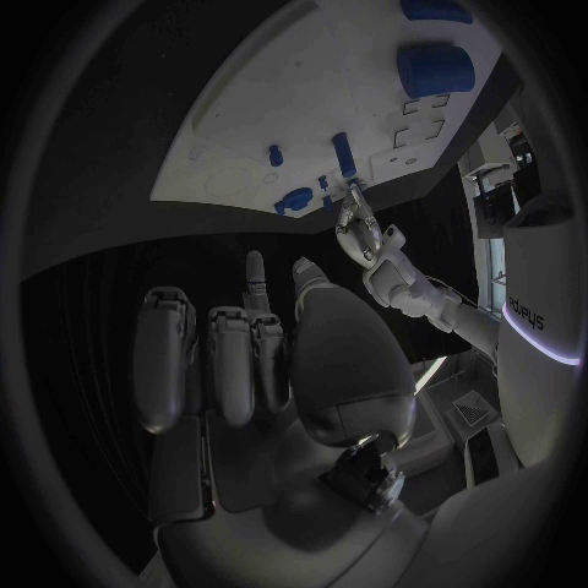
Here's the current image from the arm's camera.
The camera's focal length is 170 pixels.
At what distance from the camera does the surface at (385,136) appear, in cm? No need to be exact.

Close to 17cm.

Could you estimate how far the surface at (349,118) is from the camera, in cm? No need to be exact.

12cm or so.

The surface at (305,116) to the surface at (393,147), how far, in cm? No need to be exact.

Close to 14cm.

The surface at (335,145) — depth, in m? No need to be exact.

Somewhere near 0.15m.

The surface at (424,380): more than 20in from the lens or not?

Yep.

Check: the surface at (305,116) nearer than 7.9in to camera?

Yep.

